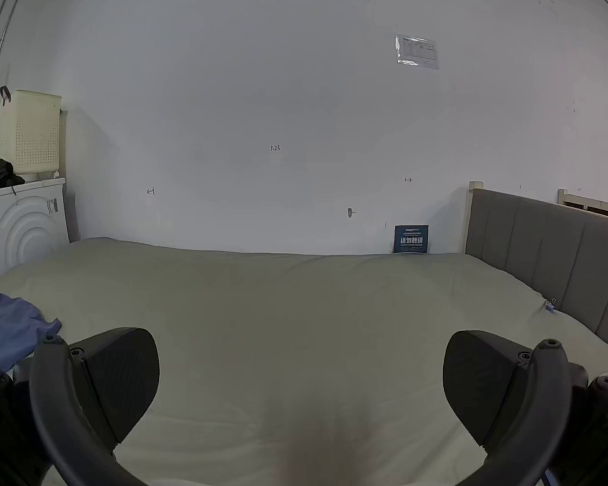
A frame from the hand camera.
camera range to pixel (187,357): 0.470 metres.
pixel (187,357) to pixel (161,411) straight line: 0.149 metres.
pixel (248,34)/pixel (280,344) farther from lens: Pixel (248,34).
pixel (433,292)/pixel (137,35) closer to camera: Pixel (433,292).
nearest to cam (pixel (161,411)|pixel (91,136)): Pixel (161,411).
